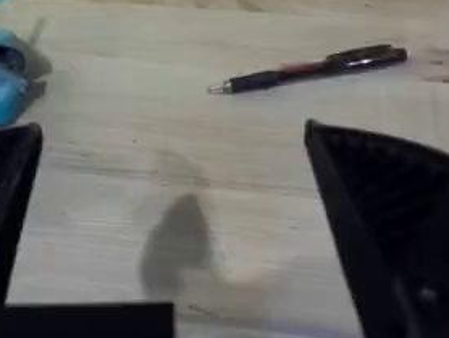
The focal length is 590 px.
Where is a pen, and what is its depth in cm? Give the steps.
Position in the image: (378, 57)
Endpoints: (209, 86), (405, 52)
Apparent span = sqrt((405 - 209)^2 + (86 - 52)^2) = 199 px
Physical span: about 14.2 cm
Distance from the camera = focal length * physical span / apparent span = 590 * 14.2 / 199 = 42.1 cm
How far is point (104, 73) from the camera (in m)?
0.45
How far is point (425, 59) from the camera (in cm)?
42.7
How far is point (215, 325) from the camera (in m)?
0.39
